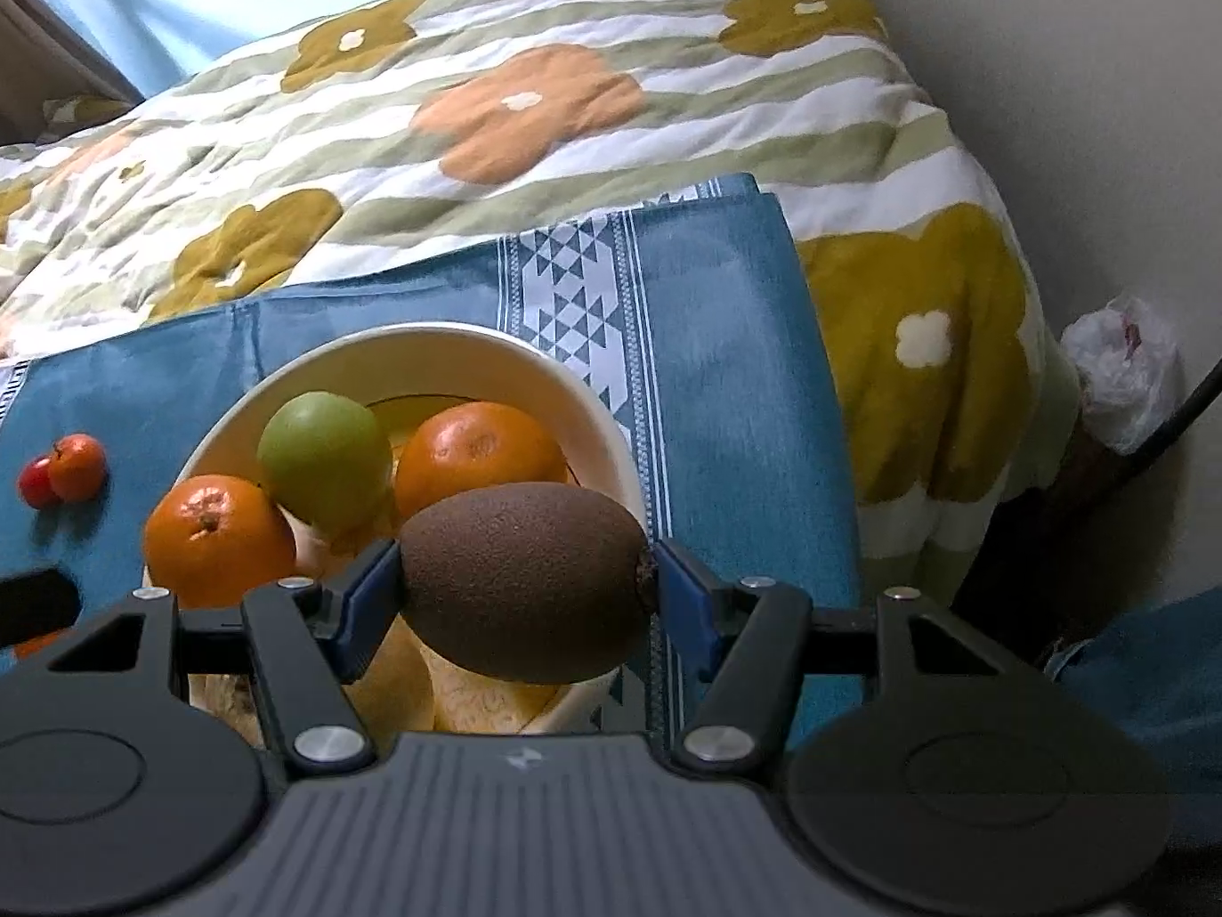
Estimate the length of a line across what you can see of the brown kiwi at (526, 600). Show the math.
Physical size: about 4.2 cm
Edge pixels: (526, 482), (526, 682)
Size in pixels = 682 - 482 = 200 px
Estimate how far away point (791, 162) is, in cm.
58.4
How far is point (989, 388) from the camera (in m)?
0.426
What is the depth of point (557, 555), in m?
0.128
